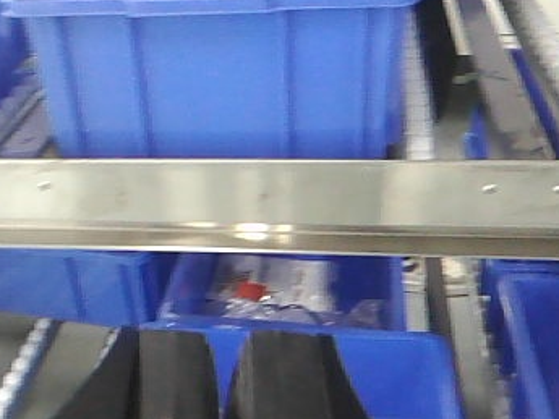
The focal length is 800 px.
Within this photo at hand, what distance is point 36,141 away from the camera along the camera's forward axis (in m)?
0.800

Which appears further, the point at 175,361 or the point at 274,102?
the point at 274,102

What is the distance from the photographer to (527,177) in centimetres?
72.0

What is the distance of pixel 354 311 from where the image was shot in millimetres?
1390

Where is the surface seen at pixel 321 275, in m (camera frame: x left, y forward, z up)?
(-0.076, 1.472, -0.122)

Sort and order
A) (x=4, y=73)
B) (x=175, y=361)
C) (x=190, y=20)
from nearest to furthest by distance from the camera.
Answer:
(x=175, y=361) → (x=190, y=20) → (x=4, y=73)

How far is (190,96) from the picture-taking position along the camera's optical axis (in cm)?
72.9

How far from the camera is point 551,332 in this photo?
1.276 m

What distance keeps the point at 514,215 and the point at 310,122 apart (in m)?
0.199

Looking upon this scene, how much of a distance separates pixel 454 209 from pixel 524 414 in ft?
1.574

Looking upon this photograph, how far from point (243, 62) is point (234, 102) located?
4.2 cm

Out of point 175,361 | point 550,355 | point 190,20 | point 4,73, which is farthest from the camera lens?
point 550,355

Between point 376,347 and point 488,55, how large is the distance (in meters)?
0.418

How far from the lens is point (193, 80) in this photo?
718 millimetres

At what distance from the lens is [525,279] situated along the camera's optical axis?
48.33 inches

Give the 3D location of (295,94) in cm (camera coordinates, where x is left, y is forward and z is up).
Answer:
(-1.4, 72.0, 10.4)

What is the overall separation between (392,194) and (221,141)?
168 millimetres

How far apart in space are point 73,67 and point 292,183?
0.752 ft

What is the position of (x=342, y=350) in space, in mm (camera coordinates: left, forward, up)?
(-88, 1133, -199)

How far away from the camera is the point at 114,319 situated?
1.330 meters

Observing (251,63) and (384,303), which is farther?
(384,303)

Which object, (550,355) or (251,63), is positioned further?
(550,355)

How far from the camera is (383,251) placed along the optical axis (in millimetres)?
750
